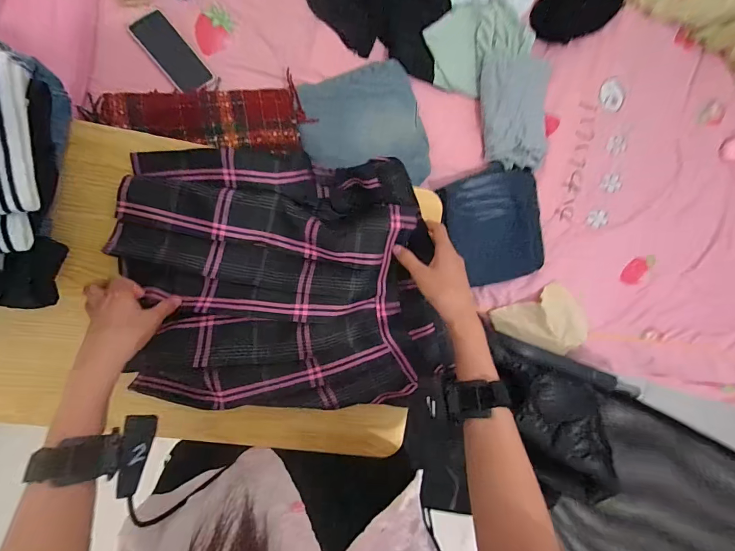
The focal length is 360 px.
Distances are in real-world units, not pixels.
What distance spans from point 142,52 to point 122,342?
65.2 cm

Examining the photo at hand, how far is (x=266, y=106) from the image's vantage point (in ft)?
2.378

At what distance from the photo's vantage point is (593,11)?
850 mm

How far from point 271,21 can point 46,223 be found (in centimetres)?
61.0

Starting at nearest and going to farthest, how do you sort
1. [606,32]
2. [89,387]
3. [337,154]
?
[89,387], [337,154], [606,32]

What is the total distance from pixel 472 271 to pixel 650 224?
476mm

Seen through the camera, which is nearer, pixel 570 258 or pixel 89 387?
pixel 89 387

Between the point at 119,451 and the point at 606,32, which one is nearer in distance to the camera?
the point at 119,451

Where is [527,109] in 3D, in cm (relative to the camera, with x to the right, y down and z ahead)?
(35.5, -36.8, 80.6)

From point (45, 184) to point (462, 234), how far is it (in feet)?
2.282

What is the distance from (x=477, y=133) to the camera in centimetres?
82.6

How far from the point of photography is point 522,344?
721 millimetres

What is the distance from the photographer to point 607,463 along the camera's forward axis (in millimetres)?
728

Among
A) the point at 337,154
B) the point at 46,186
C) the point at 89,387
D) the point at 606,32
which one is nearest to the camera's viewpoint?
the point at 89,387

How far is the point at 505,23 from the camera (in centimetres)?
79.4

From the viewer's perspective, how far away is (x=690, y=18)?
0.879 metres

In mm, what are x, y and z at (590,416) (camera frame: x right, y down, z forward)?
(458, 290, 746)

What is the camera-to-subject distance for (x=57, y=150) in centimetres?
42.2

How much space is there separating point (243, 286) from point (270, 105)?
0.437 meters

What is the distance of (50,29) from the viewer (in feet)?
2.067

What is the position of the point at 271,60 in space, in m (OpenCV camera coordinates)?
(-0.203, -0.455, 0.769)

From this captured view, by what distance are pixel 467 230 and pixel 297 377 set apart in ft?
1.683
